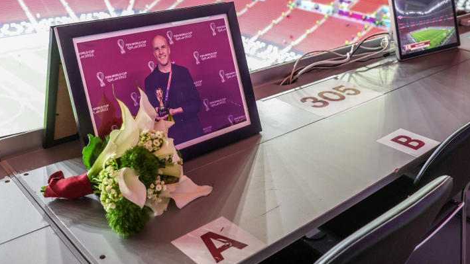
The overall length of the framed photograph works out to 0.488 m.
From the image, the width of the bouquet of flowers is estimated at 0.265 m.
The nearer to the camera, of the printed paper label at <329, 96> and the bouquet of flowers, is the bouquet of flowers.
Judging by eye, the framed photograph is 1.197 m from the camera.
